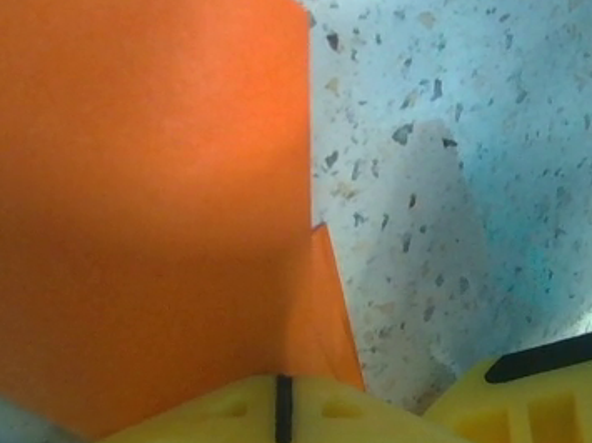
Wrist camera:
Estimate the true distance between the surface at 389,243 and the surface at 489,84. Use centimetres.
3.3 cm
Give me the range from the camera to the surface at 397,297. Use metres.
0.111 m
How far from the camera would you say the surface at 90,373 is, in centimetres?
7.6 cm
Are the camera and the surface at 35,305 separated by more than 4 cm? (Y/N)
Y
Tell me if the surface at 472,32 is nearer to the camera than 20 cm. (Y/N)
Y
